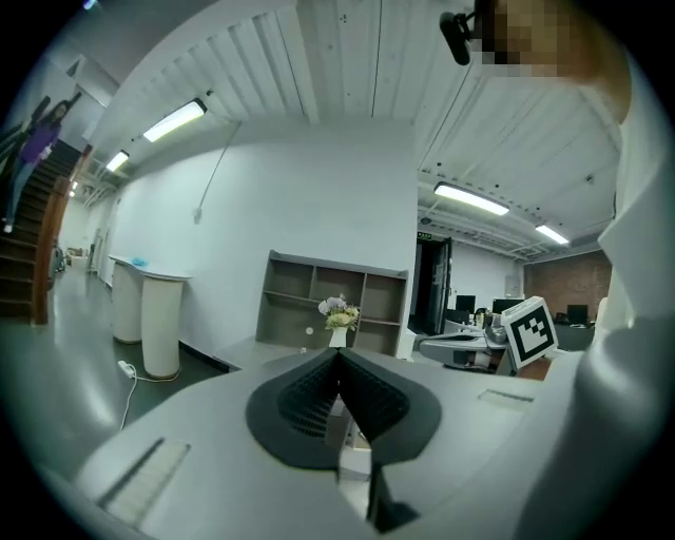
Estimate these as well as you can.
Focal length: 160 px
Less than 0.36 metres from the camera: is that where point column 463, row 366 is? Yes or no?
yes
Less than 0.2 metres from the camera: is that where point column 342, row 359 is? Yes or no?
yes
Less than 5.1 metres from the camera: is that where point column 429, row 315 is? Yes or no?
yes
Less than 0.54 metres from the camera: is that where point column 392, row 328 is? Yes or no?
no
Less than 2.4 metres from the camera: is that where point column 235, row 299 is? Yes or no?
yes
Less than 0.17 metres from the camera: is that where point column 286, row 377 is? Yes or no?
yes
